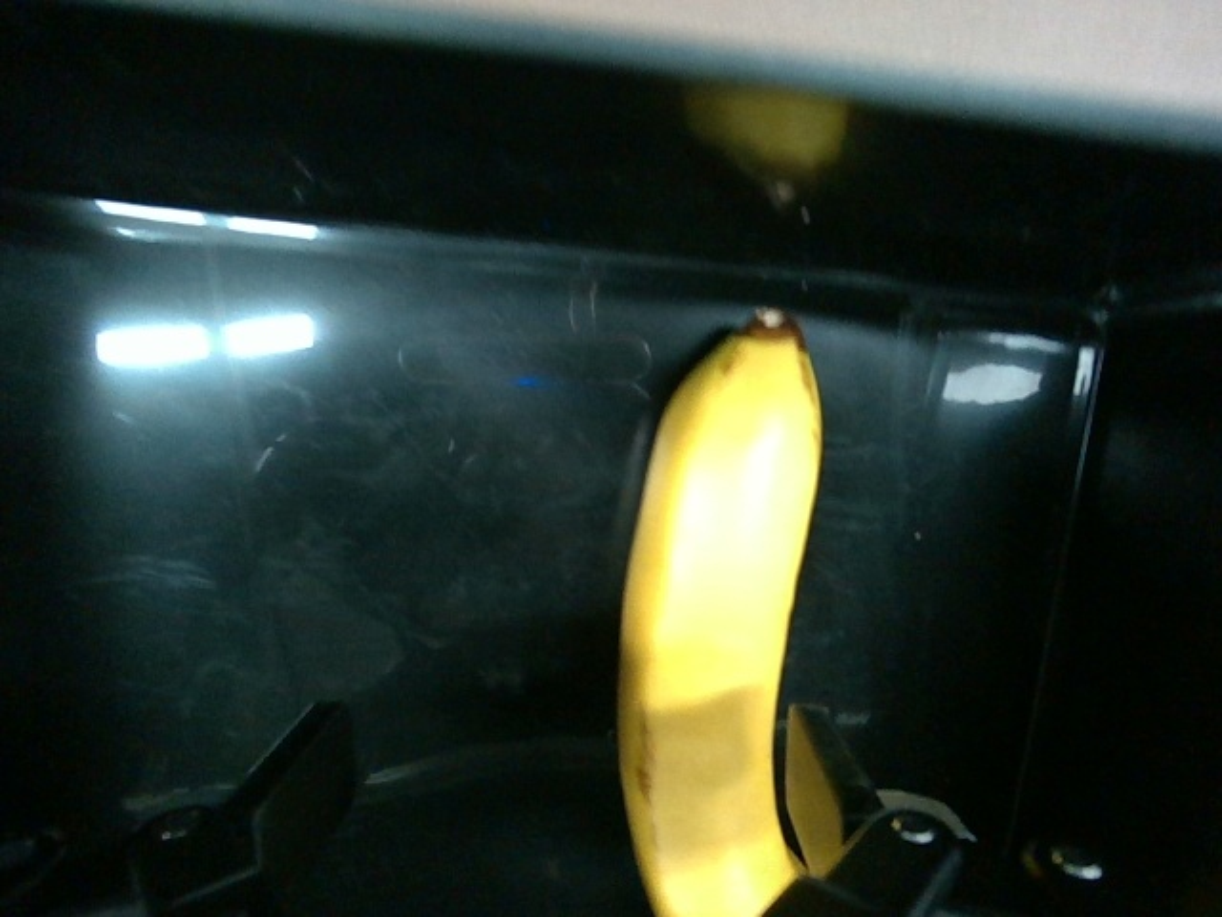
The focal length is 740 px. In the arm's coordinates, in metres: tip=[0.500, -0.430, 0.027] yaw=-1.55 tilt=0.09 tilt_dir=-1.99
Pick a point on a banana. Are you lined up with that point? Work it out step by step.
Banana: pixel (724, 575)
Going straight down, the gripper lands at: (567, 686)
Gap right in the image ≈ 0.034 m
Gap up in the image ≈ 0.039 m
Image right, in the arm's axes = (cos(yaw), sin(yaw)) = (cos(-1.55), sin(-1.55)) = (0.021, -1.000)
Image up, in the arm's axes = (-sin(yaw), cos(yaw)) = (1.000, 0.021)
Move = gap right · image right + gap up · image up = 0.034 · (0.021, -1.000) + 0.039 · (1.000, 0.021) = (0.040, -0.033) m
Target = tip + move = (0.500, -0.430) + (0.040, -0.033) = (0.540, -0.463) m
Distance to move = √(0.040² + (-0.033)²) = 0.052 m
Lined up (within 0.02 m)? 0.052 ≥ 0.02, so no
